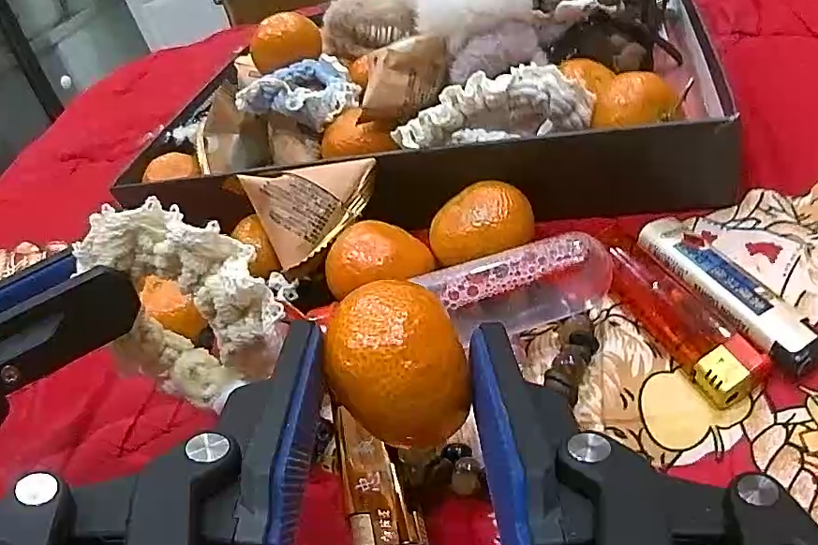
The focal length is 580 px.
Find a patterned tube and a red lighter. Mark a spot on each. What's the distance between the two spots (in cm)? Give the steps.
Patterned tube: at (518, 277), depth ≈ 16.5 cm
Red lighter: at (677, 315), depth ≈ 15.9 cm
Gap across the image ≈ 5.3 cm
Depth gap = 16.5 - 15.9 = 0.6 cm
Straight-line distance = √(gap across the image² + depth gap²) = √(5.3² + 0.6²) = 5.3 cm
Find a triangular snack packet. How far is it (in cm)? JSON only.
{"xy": [312, 202], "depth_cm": 21.5}
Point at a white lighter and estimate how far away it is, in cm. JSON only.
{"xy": [734, 287], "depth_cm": 15.3}
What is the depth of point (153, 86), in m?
0.59
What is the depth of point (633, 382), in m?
0.15
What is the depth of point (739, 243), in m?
0.18
